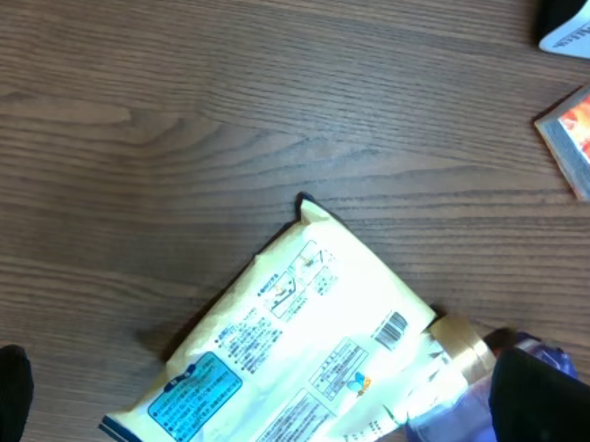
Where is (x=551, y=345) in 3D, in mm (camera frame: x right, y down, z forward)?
(208, 101, 379)

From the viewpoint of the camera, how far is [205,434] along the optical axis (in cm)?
29.0

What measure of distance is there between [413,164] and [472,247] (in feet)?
0.269

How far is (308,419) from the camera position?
1.003ft

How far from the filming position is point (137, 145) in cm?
31.7

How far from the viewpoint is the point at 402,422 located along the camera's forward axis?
0.314 m

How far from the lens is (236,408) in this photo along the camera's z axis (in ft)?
0.978

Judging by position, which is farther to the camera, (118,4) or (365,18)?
(365,18)

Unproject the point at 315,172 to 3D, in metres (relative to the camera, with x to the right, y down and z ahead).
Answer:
(0.014, -0.037, 0.338)

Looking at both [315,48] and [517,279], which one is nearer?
[315,48]

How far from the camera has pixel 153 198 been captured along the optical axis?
32.3 cm

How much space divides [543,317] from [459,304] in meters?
0.072

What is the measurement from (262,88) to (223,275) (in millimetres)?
144

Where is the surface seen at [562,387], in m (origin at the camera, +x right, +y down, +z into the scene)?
(0.045, 0.028, 0.079)

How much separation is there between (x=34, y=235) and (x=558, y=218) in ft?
1.336

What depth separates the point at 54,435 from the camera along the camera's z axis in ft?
1.086

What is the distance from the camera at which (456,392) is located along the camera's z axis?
320mm

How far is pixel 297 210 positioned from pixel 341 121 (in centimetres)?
7.5

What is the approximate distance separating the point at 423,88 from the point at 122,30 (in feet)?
0.749

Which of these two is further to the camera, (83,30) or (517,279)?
(517,279)

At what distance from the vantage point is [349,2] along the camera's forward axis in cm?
32.9
